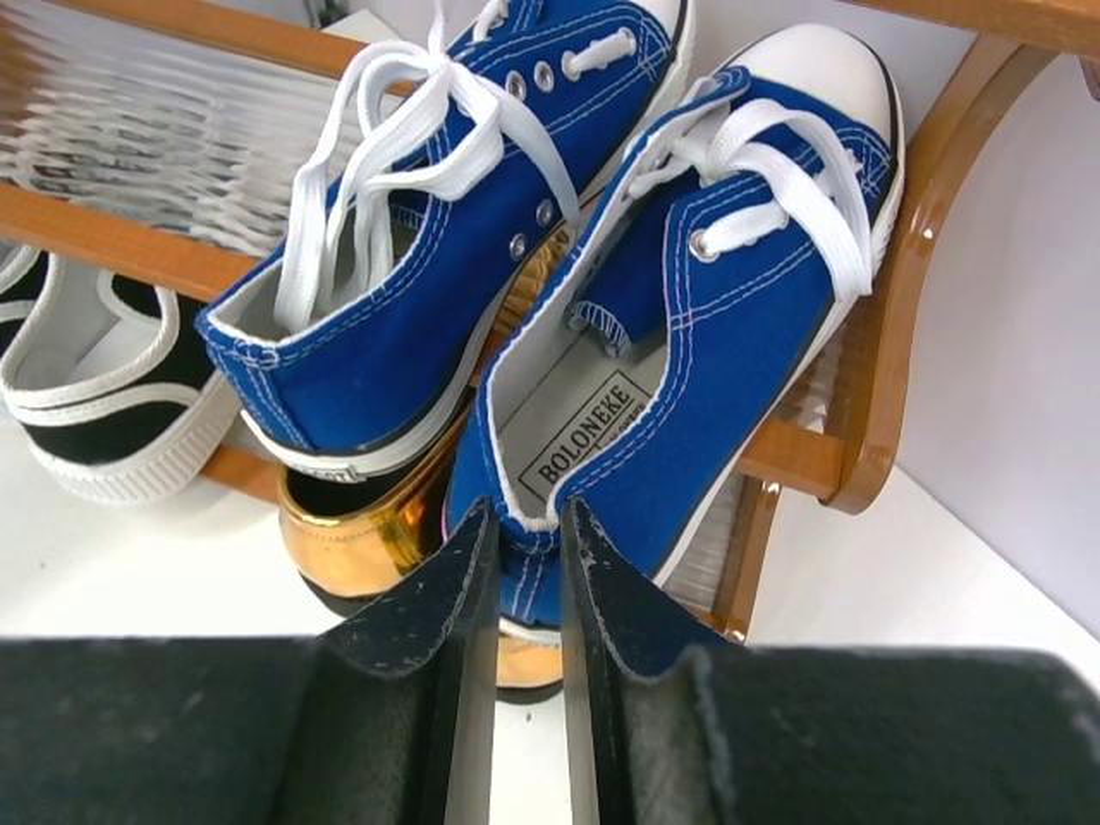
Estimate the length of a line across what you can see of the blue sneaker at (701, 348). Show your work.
Real span ~ 7.1 cm
Edges: (571, 256), (776, 401)
Span in the image = sqrt((776 - 571)**2 + (401 - 256)**2) = 251 px
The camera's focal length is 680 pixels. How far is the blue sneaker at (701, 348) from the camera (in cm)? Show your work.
Depth = focal length * real span / span in the image = 680 * 7.1 / 251 = 19.2 cm
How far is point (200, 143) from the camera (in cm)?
37.0
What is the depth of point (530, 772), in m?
0.321
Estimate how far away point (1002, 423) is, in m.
0.312
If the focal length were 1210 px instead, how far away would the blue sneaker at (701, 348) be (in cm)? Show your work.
Depth = focal length * real span / span in the image = 1210 * 7.1 / 251 = 34.2 cm
